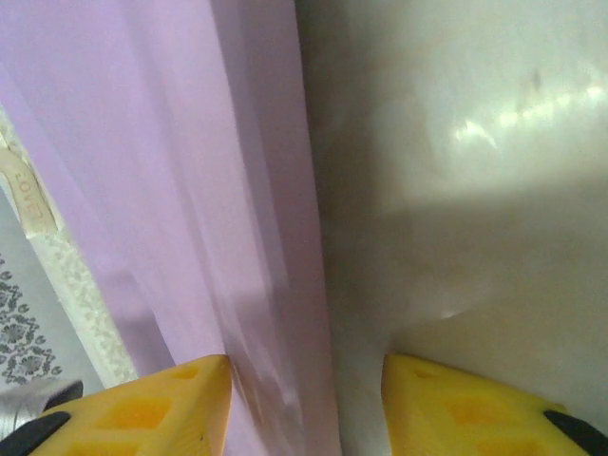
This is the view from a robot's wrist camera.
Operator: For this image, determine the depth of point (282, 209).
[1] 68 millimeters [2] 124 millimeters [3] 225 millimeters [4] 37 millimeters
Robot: [1]
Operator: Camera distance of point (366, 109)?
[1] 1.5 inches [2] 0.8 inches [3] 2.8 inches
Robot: [3]
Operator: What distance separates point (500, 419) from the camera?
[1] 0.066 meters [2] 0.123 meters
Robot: [1]
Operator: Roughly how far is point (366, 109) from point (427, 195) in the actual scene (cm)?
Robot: 2.0 centimeters.
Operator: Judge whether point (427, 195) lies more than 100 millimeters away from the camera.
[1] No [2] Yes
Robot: [1]
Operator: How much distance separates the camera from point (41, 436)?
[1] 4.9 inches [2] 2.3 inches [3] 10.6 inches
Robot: [2]
